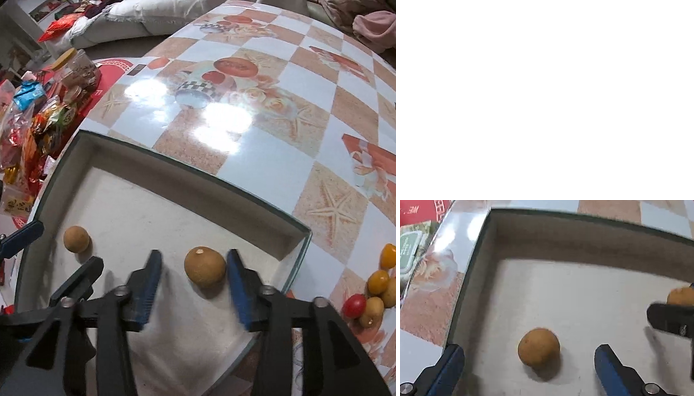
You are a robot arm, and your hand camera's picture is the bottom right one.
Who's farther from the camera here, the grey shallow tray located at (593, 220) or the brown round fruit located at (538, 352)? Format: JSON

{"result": "grey shallow tray"}

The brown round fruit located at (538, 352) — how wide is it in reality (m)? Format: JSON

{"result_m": 0.026}

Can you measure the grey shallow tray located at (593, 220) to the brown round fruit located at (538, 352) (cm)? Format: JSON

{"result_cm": 9.9}

